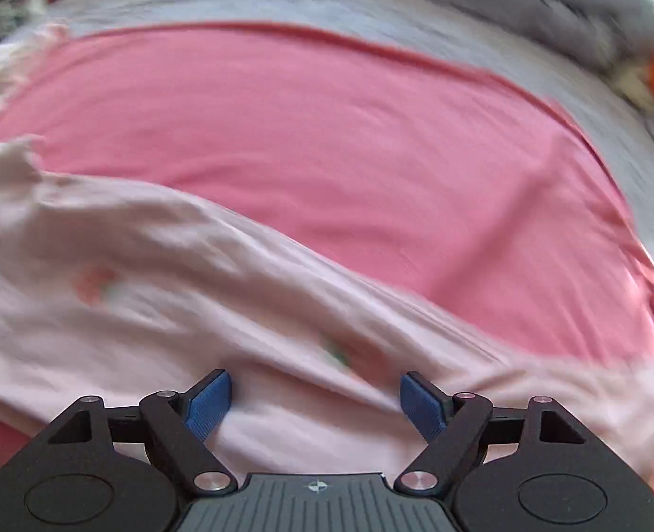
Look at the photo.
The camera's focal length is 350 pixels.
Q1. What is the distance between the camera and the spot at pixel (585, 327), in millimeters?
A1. 215 millimeters.

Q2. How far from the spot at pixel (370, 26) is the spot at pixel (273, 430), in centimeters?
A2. 58.7 centimeters.

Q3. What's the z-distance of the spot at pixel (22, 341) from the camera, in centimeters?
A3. 13.9 centimeters.

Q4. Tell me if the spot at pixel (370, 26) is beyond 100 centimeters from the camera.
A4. No.

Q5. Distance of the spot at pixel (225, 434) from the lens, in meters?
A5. 0.127 meters.

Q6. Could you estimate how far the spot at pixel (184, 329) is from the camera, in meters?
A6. 0.146 meters.

